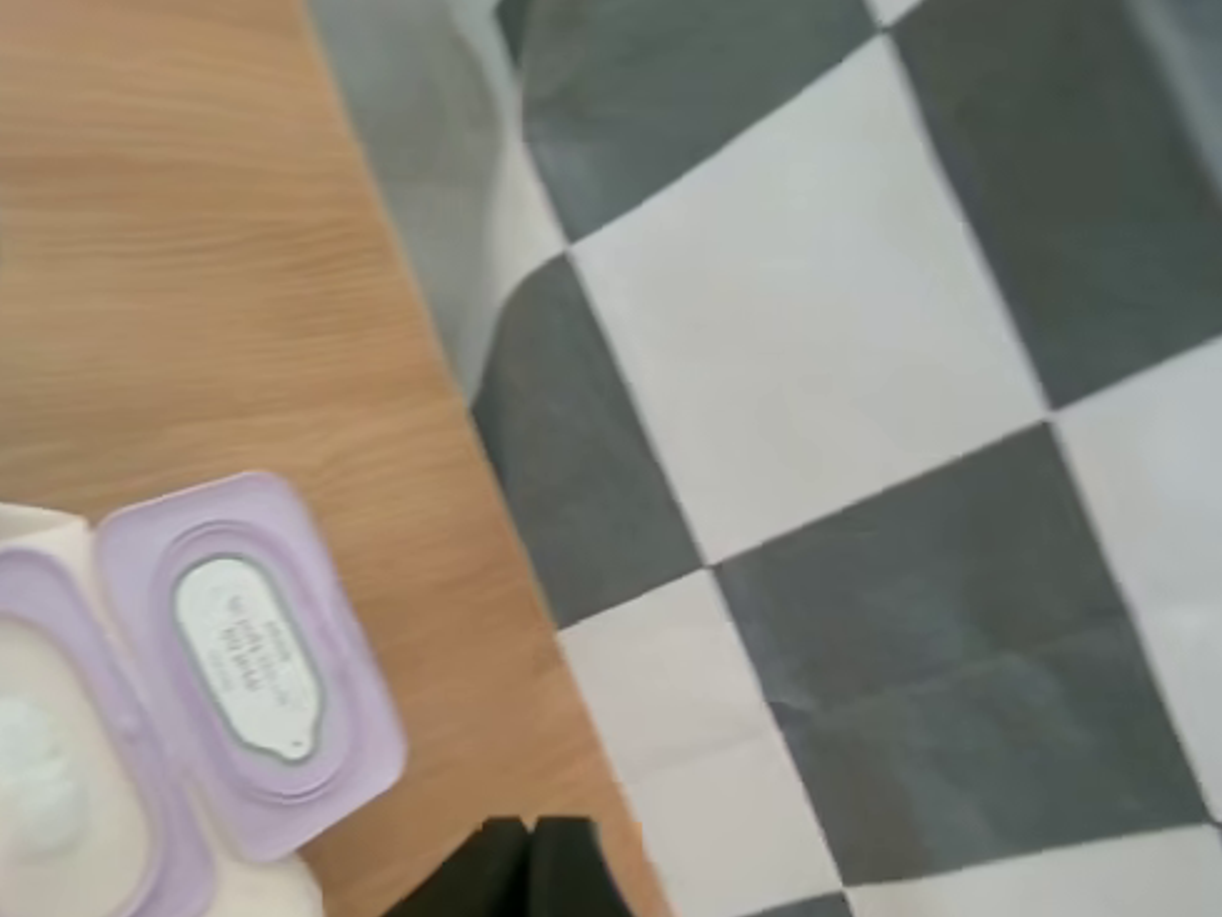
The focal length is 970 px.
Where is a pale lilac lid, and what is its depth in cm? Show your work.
Pixel: (218, 570)
Edge pixels: (180, 493), (330, 823)
Apparent size = √((330 − 180)² + (823 − 493)²) = 362 px
Real size ≈ 11.0 cm
Distance = focal length × real size ÷ apparent size = 970 × 11.0 ÷ 362 = 29.5 cm
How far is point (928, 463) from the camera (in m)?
0.380
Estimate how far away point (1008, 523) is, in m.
0.366
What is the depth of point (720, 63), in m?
0.390
